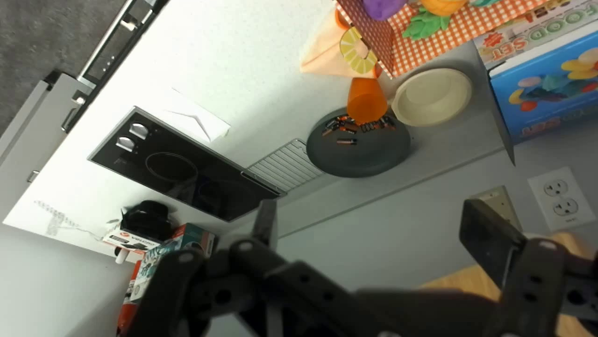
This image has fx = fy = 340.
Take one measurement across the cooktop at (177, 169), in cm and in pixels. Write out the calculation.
True size ≈ 49.2 cm
Edge pixels: (112, 132), (249, 211)
Size in the image = √((249 − 112)² + (211 − 132)²) = 158 px
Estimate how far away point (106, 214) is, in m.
1.25
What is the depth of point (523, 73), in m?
0.48
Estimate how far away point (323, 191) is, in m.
1.06
